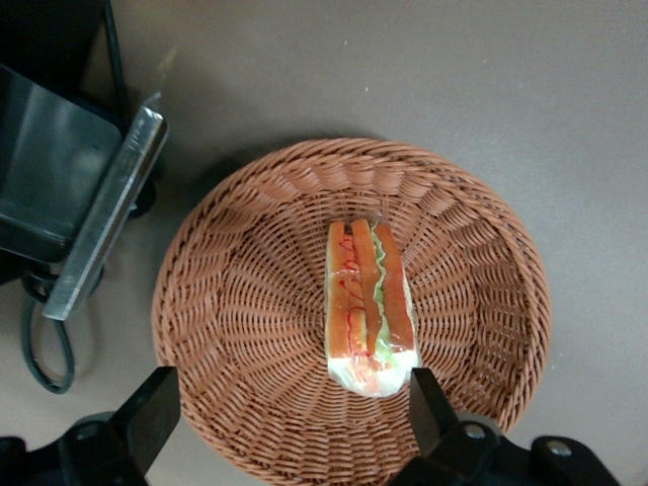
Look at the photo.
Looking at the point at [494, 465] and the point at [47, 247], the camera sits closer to the point at [494, 465].
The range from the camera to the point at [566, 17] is 28 centimeters.
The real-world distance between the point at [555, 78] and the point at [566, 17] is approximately 4 centimeters.
